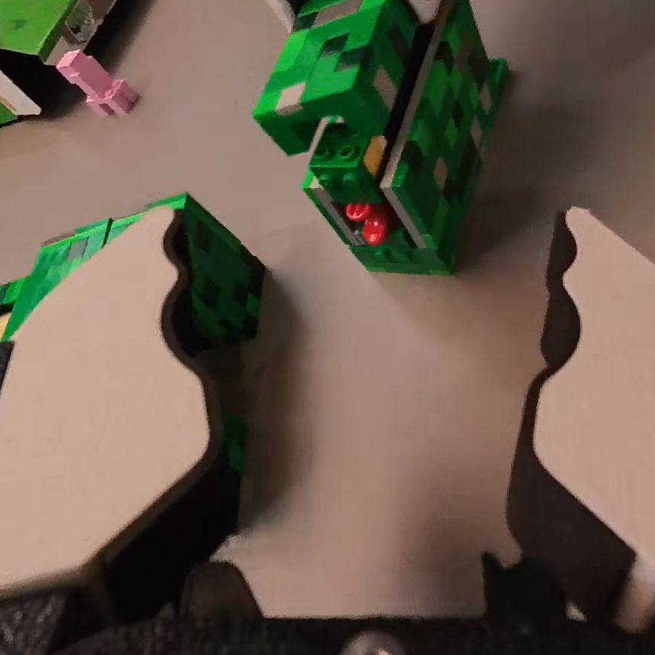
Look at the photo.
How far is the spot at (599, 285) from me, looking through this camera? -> I'd estimate 9.7 cm.
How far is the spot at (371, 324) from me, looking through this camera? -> I'd estimate 20.2 cm.
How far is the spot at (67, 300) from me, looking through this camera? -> I'd estimate 9.9 cm.
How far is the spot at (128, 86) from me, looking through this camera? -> I'd estimate 35.5 cm.
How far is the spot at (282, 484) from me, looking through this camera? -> I'd estimate 19.2 cm.
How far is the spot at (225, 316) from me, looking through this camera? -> I'd estimate 21.1 cm.
